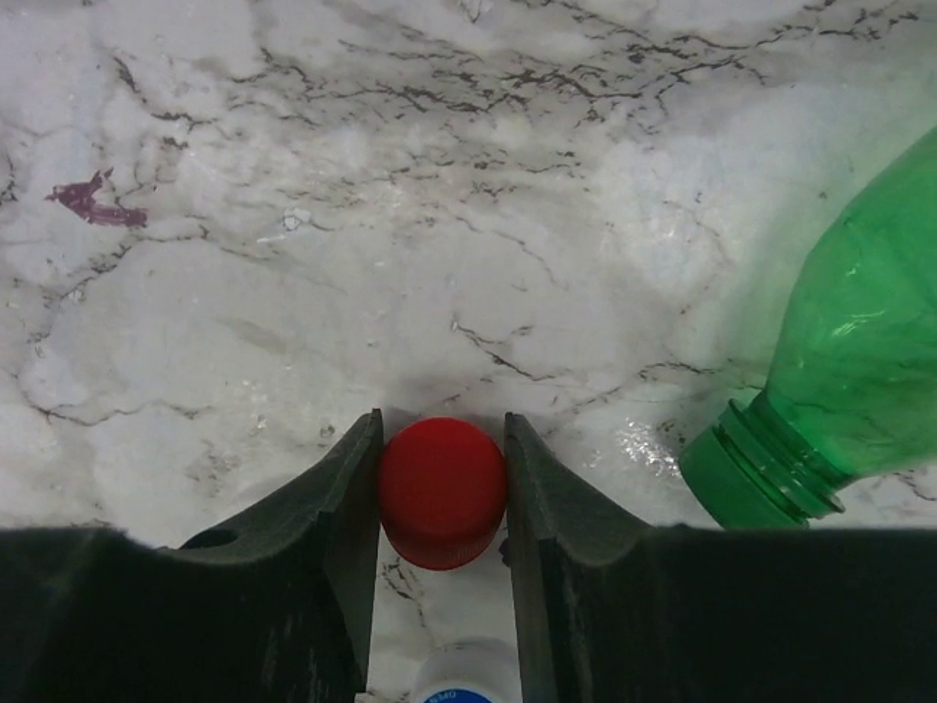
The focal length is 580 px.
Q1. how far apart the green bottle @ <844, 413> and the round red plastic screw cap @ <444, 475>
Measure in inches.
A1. About 3.4 inches

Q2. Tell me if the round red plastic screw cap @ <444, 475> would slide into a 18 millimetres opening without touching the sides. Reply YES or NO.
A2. NO

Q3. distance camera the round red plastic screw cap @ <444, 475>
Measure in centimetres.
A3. About 12.8 centimetres

